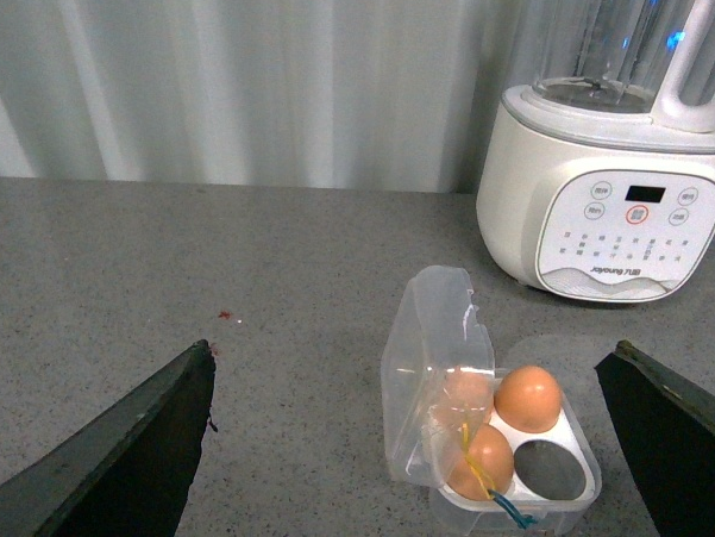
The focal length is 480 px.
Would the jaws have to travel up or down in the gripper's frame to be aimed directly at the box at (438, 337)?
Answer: In the gripper's frame, the vertical direction toward the box at (438, 337) is down.
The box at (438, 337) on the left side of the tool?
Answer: no
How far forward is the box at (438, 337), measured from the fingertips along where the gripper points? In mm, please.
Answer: Projected onto the approach axis, the distance from the fingertips to the box at (438, 337) comes to 87 millimeters.
